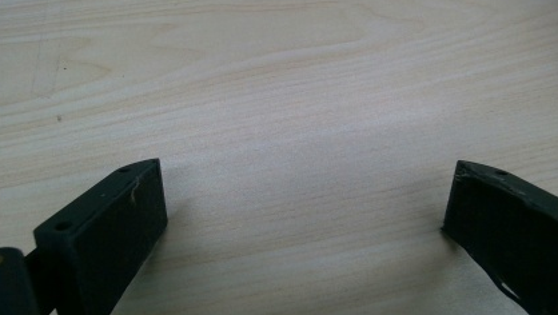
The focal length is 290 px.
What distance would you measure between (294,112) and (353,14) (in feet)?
0.217

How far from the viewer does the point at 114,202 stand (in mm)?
65

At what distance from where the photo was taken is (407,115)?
0.118 m

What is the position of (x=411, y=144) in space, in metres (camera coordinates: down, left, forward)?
(-0.005, -0.052, 0.113)

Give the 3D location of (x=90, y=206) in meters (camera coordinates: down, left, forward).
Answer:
(0.011, 0.041, 0.062)

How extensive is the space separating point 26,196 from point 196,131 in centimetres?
6.5

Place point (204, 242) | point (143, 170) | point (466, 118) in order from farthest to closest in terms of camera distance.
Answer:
point (466, 118), point (204, 242), point (143, 170)

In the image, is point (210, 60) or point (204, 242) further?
point (210, 60)

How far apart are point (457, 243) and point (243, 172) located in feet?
0.256

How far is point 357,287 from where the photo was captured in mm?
93

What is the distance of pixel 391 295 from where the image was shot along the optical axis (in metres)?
0.092

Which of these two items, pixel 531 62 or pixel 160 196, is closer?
pixel 160 196

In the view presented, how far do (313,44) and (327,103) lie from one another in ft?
0.109

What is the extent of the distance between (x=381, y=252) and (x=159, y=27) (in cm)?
13.8

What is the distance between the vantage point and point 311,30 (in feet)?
0.451

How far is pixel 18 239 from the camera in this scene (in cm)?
9.8

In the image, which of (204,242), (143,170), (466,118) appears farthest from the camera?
(466,118)

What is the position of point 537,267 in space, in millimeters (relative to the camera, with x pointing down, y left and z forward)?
(22, -52, 59)

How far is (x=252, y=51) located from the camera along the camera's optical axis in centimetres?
13.2

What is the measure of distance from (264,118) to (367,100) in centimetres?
4.3

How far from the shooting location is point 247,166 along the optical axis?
0.108 metres

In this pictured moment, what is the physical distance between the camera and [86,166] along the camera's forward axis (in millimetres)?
108
